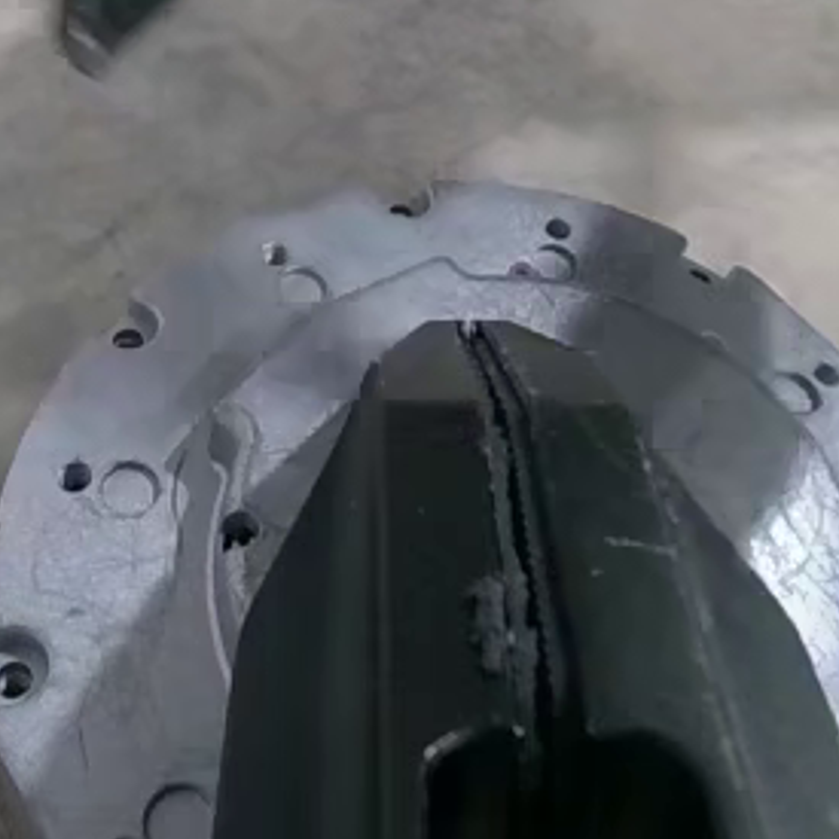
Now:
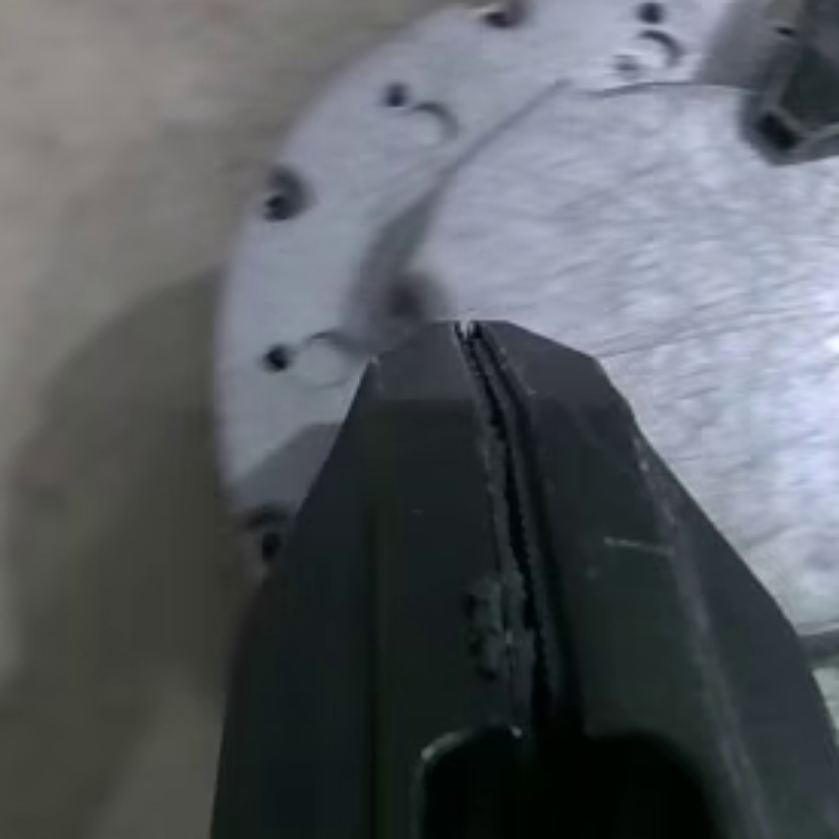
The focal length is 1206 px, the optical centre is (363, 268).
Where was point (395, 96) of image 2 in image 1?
moved
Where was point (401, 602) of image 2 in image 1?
on the gripper
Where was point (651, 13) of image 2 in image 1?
moved
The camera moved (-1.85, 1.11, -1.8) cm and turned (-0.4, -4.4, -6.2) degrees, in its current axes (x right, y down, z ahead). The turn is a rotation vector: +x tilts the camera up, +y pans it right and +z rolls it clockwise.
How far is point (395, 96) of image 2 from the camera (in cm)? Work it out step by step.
Match in image 1: it moved, so can't triangulate
Estimated depth ~ 13.7 cm
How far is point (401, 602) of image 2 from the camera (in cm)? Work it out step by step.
Match in image 1: it moves with the camera, so can't triangulate
Estimated depth ~ 6.2 cm
